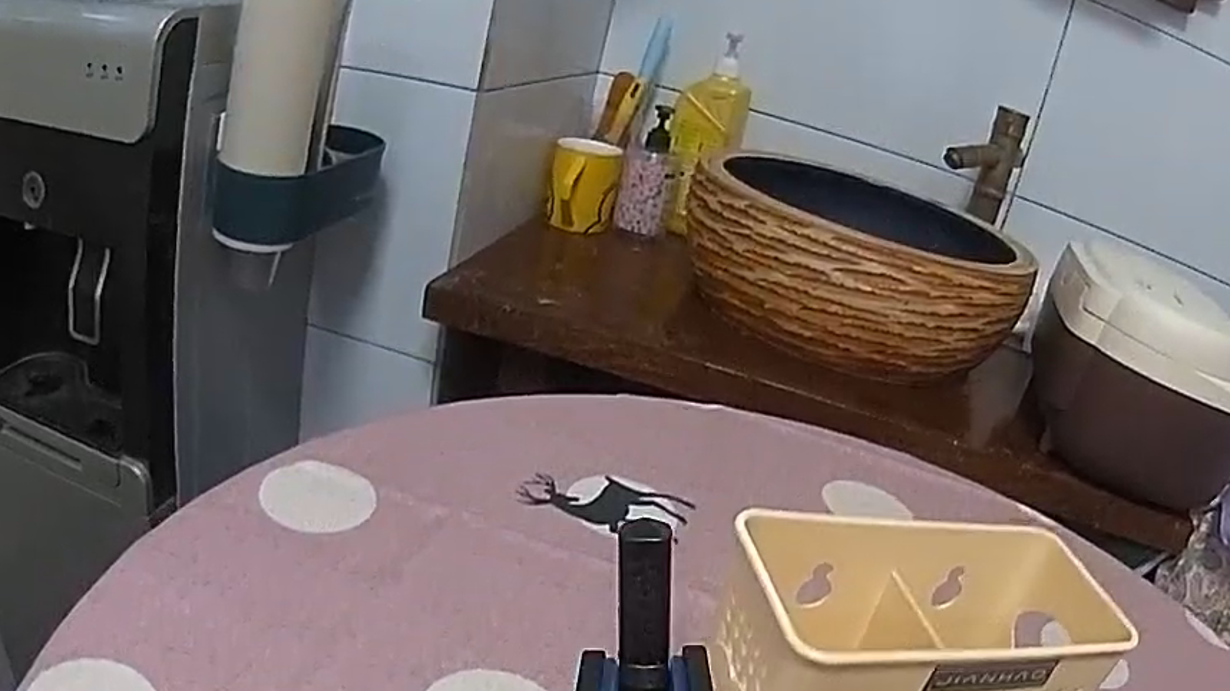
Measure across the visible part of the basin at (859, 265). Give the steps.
Physical span ≈ 34.9 cm
Opposite edges: (684, 211), (1008, 334)
Span in the image = √((1008 − 684)² + (334 − 211)²) = 347 px
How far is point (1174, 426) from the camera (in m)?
0.68
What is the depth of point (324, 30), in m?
0.60
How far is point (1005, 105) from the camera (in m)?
1.03
